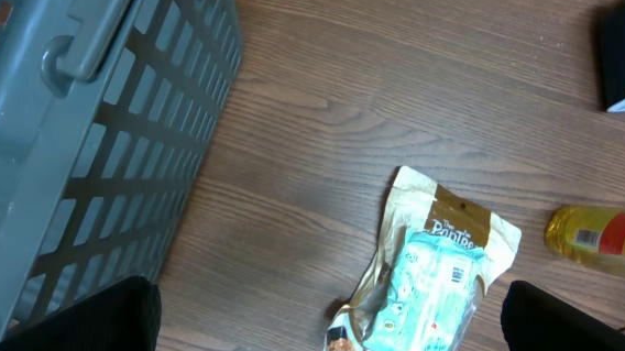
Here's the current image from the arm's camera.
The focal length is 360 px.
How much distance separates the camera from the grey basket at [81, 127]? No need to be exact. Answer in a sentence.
The depth is 14 centimetres.
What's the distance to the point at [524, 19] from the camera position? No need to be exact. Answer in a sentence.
That's 40 centimetres.
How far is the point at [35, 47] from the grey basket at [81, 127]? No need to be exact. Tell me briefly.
Somewhere around 34 centimetres.
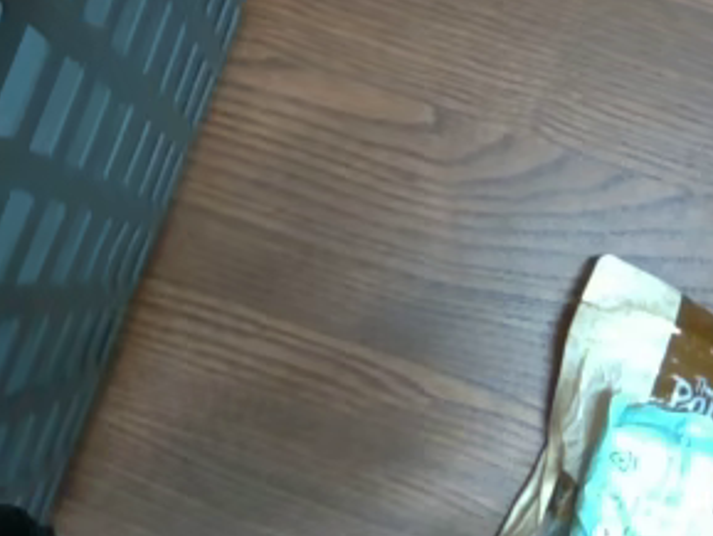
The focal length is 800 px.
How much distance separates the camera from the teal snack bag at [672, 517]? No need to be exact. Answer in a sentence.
The depth is 33 centimetres.
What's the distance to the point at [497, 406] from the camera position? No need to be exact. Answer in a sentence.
That's 39 centimetres.
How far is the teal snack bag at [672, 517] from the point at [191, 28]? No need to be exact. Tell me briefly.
Somewhere around 28 centimetres.
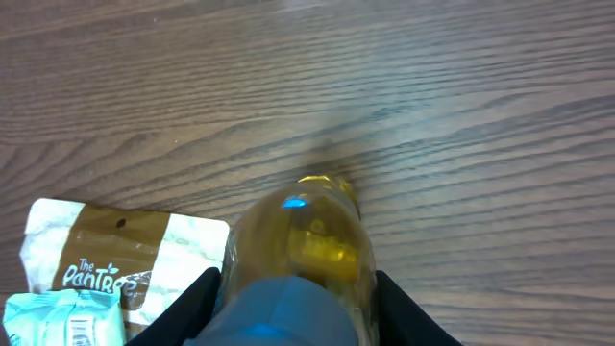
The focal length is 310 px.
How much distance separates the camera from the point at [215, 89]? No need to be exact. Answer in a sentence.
The depth is 22 centimetres.
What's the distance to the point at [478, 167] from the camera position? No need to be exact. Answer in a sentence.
That's 19 centimetres.
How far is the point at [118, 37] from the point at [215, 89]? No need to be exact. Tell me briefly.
Somewhere around 9 centimetres.
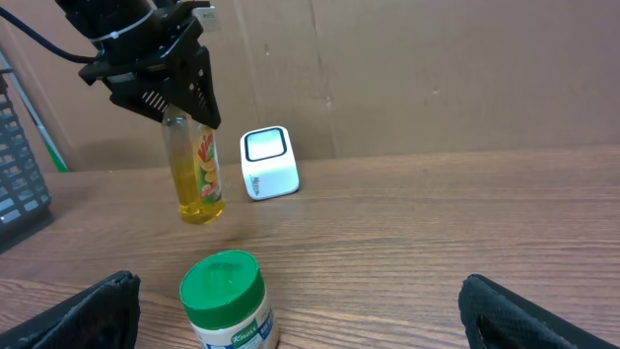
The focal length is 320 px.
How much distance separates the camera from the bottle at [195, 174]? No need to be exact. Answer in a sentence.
The depth is 34 centimetres.
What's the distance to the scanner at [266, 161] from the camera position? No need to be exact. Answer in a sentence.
That's 53 centimetres.
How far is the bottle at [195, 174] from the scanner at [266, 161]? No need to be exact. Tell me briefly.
Somewhere around 20 centimetres.
